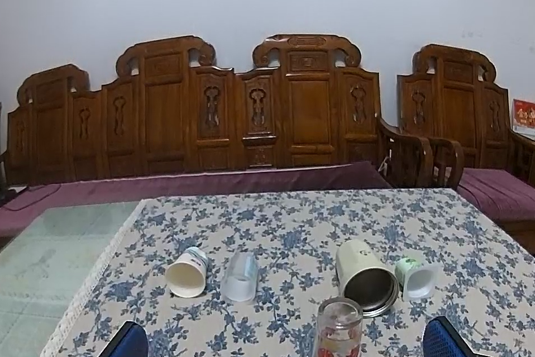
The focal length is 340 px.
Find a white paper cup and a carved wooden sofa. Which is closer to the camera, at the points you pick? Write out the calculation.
White paper cup: at (188, 272), depth ≈ 56.3 cm
Carved wooden sofa: at (198, 137), depth ≈ 158.3 cm
Depths: 56.3 < 158.3
Answer: white paper cup
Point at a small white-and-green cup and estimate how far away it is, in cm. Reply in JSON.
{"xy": [419, 276], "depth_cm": 54.9}
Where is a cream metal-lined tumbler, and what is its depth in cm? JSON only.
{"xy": [364, 274], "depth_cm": 52.3}
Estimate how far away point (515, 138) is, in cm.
154.3
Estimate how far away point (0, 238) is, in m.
1.061
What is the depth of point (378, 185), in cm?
137.6
